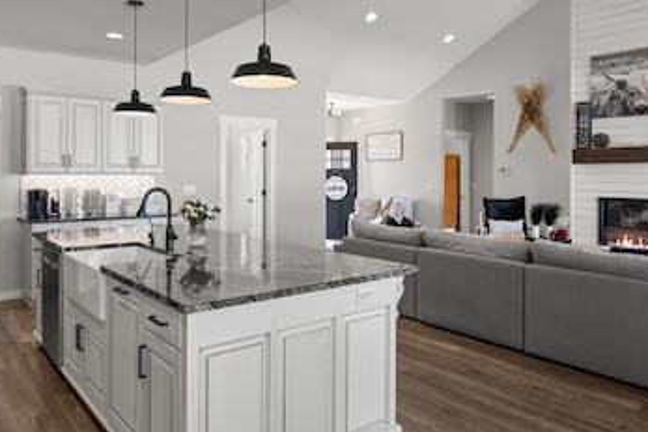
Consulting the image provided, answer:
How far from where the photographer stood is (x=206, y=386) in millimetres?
2194

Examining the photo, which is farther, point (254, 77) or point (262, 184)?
point (262, 184)

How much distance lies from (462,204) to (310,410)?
30.0 feet

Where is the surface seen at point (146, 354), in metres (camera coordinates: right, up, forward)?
(-0.76, -0.58, 2.45)

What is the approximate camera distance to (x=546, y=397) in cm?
361

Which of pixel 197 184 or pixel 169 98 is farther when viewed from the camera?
pixel 197 184

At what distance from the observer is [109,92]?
6659 mm

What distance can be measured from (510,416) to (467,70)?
7.73m

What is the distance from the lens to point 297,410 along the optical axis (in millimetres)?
2489

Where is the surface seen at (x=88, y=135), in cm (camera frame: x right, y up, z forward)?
(-262, 90, 617)

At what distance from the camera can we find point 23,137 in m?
5.86

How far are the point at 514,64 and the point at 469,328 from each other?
19.6 feet

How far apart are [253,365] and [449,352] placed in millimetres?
2458

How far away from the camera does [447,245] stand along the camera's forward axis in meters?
4.90

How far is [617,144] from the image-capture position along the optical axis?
776 cm

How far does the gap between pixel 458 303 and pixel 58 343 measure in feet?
9.90

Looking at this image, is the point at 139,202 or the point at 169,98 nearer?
the point at 169,98

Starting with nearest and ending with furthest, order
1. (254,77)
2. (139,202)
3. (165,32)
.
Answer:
(254,77)
(165,32)
(139,202)

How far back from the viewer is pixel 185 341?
6.97ft

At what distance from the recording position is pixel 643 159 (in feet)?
24.2

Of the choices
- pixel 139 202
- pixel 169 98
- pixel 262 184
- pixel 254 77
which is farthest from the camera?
pixel 262 184

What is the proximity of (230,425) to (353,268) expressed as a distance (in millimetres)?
910

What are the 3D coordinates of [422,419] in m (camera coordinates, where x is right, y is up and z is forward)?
(0.54, -1.12, 3.27)
